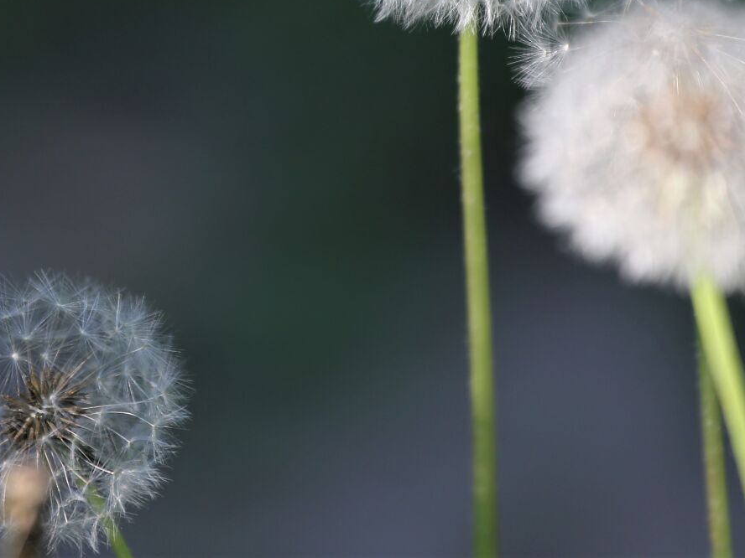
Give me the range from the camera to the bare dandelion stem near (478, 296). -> 28 cm
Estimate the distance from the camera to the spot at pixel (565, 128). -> 31 cm
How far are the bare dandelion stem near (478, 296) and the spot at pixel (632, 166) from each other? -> 3 cm
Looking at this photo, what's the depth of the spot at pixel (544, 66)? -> 32 cm
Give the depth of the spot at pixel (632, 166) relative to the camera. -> 29 cm
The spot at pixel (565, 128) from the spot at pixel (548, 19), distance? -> 3 cm
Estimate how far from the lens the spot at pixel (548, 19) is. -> 34 cm
